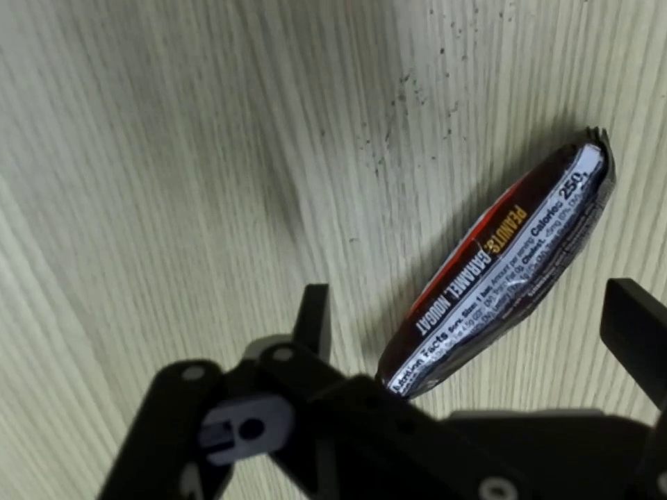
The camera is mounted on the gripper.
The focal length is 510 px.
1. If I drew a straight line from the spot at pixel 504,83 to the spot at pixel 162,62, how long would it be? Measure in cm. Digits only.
10.5
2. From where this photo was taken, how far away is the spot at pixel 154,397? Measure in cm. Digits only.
10.4
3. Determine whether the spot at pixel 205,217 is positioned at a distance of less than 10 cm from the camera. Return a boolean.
False
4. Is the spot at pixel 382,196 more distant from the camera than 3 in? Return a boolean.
True
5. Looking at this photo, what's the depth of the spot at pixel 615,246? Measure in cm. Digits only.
19.0
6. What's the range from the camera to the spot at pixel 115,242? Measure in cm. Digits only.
18.4
